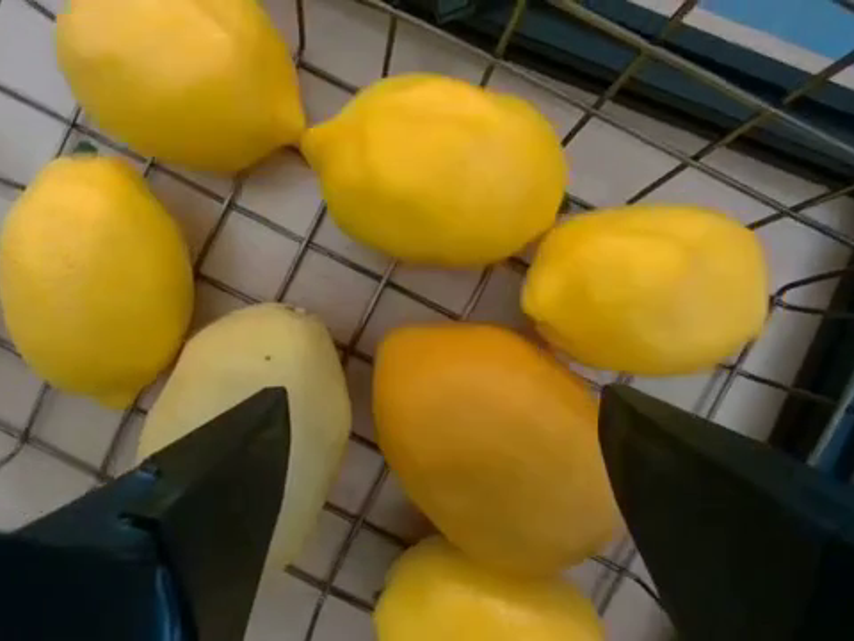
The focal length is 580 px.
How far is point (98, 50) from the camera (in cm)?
14.1
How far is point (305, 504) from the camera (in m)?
0.145
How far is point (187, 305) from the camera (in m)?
0.168
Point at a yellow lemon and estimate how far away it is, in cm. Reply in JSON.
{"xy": [646, 276], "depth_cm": 13.8}
